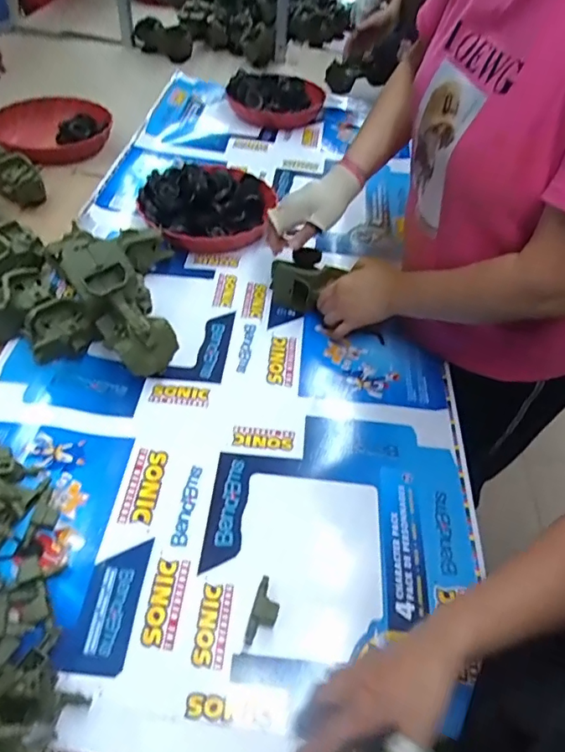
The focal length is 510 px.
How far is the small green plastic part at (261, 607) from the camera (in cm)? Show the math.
Edge pixels: (267, 576), (246, 647)
Physical size: about 7.3 cm
Size in pixels = sqrt((267 - 246)^2 + (647 - 576)^2) = 74 px
Distance from the camera = focal length * physical size / size in pixels = 510 * 7.3 / 74 = 50.3 cm
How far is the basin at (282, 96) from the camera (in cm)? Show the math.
Edge pixels: (225, 93), (324, 105)
Physical size: about 23.1 cm
Size in pixels = sqrt((324 - 225)^2 + (105 - 93)^2) = 100 px
Distance from the camera = focal length * physical size / size in pixels = 510 * 23.1 / 100 = 117.8 cm
